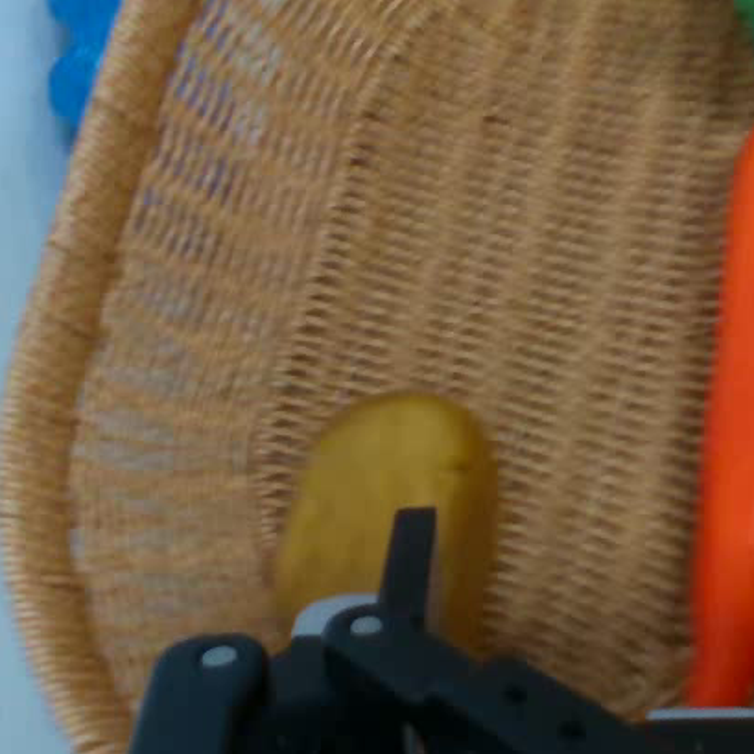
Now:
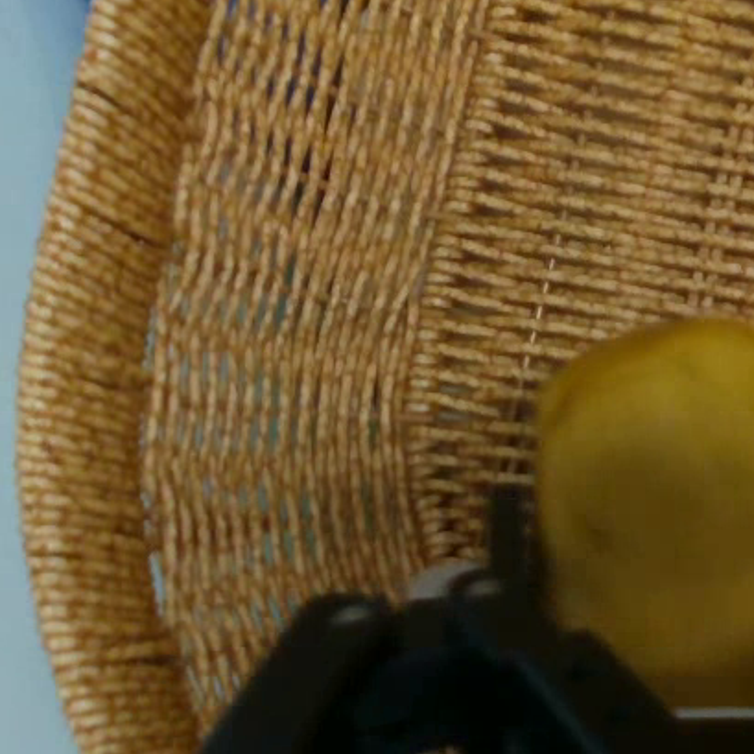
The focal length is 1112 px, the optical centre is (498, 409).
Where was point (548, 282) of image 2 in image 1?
[346, 374]
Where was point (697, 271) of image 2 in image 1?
[435, 370]
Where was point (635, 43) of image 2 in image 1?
[408, 227]
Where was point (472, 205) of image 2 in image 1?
[304, 323]
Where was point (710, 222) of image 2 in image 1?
[445, 339]
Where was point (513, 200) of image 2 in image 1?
[329, 321]
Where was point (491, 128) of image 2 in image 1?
[318, 275]
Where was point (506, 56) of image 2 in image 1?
[330, 231]
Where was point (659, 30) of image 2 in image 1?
[422, 220]
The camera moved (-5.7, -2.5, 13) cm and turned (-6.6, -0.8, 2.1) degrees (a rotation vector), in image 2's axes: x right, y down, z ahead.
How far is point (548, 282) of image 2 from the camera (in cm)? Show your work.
In image 1: (346, 374)
Lens distortion: small
With the camera's turn undone = (346, 374) rotated by (6.6, 0.8, -2.1) degrees = (357, 250)
Parallax in x = 357 − 548 = -191 px
Pixels from centre = 357 − 498 = -141 px
Depth = (focal length × move right − pixels from centre × move ahead) ÷ parallax = (1112 × (-5.7) − (-141) × 13) ÷ (-191) = (-6338.4 − (-1833)) ÷ (-191) = -4505.4 ÷ (-191) = 23.6 cm
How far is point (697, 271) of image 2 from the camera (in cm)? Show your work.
In image 1: (435, 370)
Lens distortion: small
With the camera's turn undone = (435, 370) rotated by (6.6, 0.8, -2.1) degrees = (446, 243)
Parallax in x = 446 − 697 = -251 px
Pixels from centre = 446 − 498 = -52 px
Depth = (focal length × move right − pixels from centre × move ahead) ÷ parallax = (1112 × (-5.7) − (-52) × 13) ÷ (-251) = (-6338.4 − (-676)) ÷ (-251) = -5662.4 ÷ (-251) = 22.6 cm
